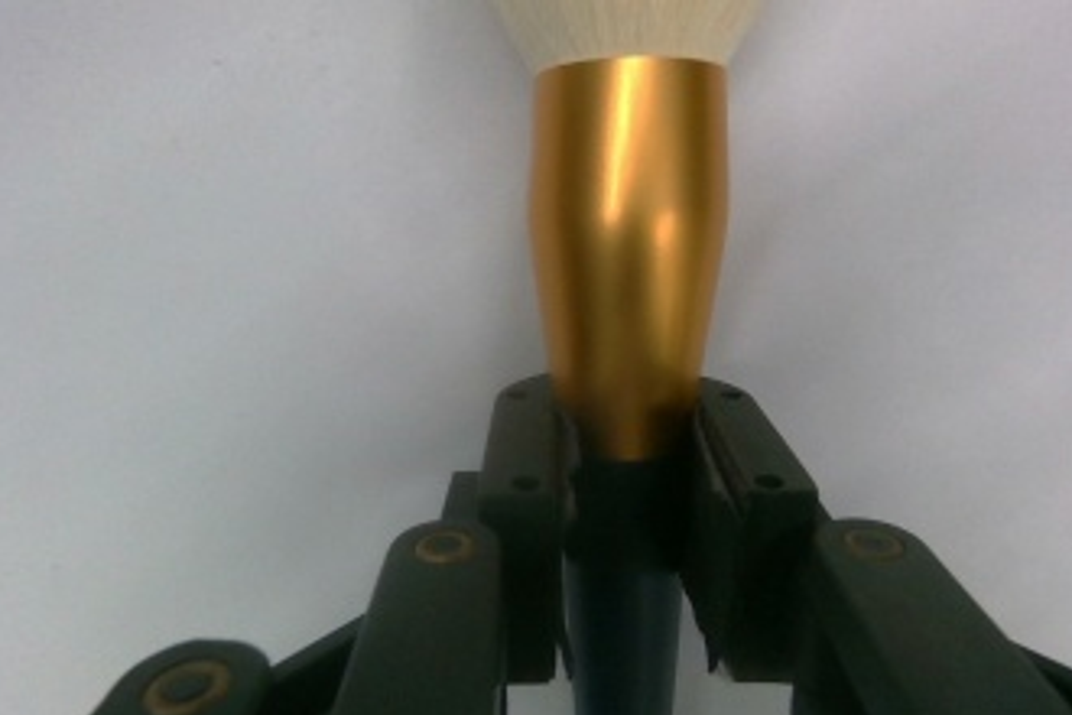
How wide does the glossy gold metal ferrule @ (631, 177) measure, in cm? That'd be about 2 cm.
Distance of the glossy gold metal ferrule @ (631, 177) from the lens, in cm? 7 cm or so.
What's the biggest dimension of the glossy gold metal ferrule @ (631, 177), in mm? 41 mm end to end.
